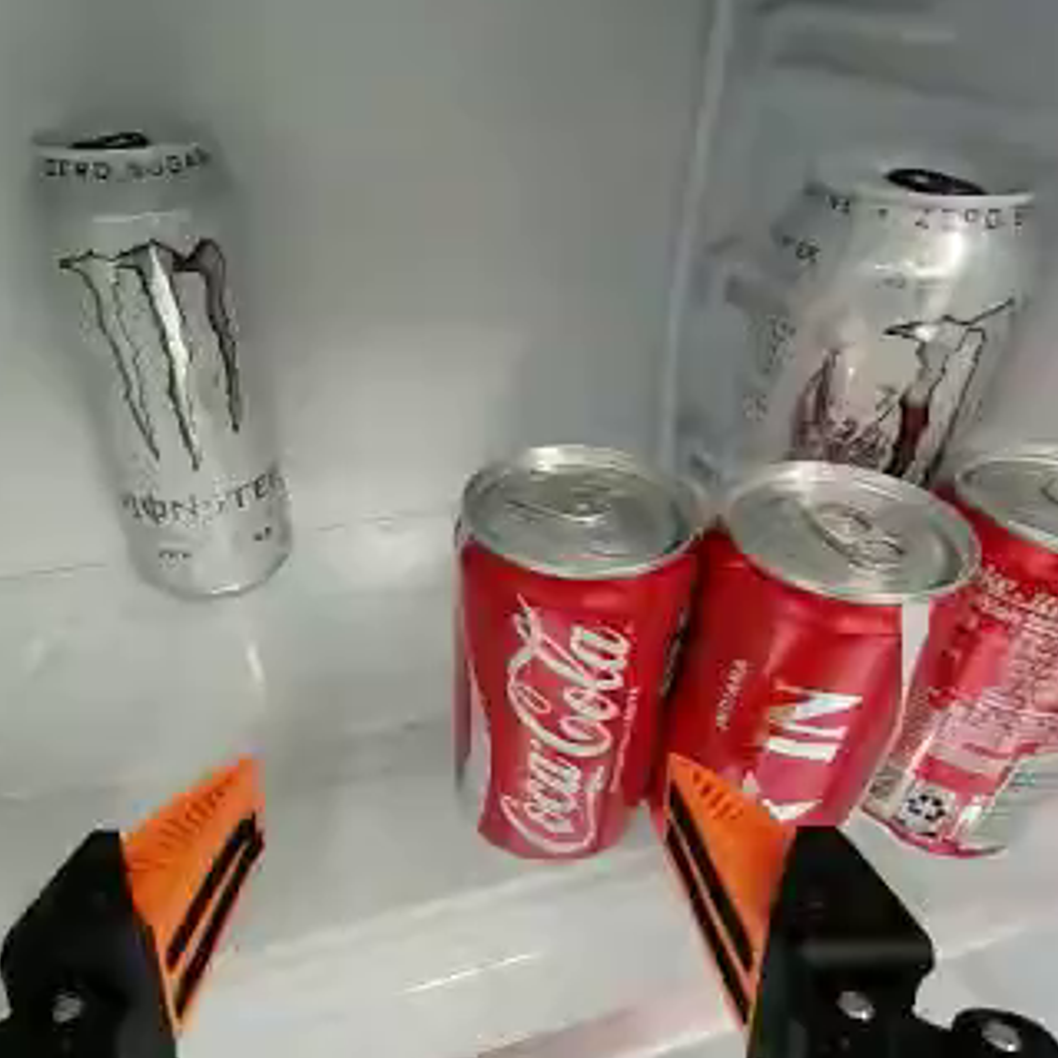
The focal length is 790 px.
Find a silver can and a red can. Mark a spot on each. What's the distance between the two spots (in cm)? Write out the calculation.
Silver can: pixel (910, 343), depth ≈ 19.8 cm
Red can: pixel (565, 694), depth ≈ 18.5 cm
Offset in the image plane ≈ 12.5 cm
Depth offset = 19.8 − 18.5 = 1.3 cm
Straight-line distance = √(offset in the image plane² + depth offset²) = √(12.5² + 1.3²) = 12.6 cm
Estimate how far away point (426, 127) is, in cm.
29.6
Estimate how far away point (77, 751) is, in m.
0.397
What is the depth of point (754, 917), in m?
0.137
